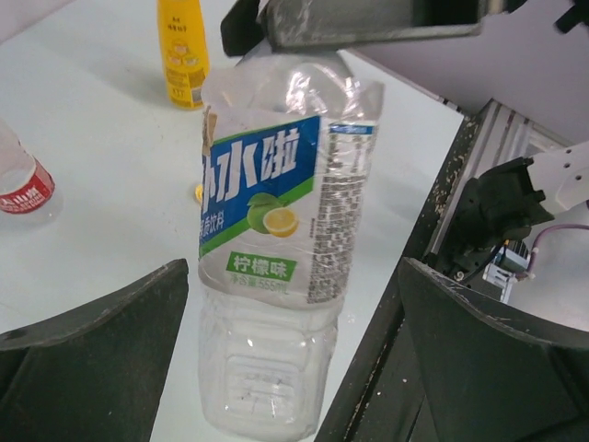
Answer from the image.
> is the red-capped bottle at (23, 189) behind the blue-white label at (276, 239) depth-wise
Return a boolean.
True
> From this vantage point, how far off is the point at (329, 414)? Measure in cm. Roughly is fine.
42 centimetres.
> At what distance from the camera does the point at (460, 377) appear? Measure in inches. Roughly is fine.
4 inches.
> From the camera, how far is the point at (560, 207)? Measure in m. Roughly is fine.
0.41 metres.
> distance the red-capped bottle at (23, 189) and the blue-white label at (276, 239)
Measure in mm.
391 millimetres.
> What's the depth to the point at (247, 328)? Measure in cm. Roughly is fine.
15 centimetres.
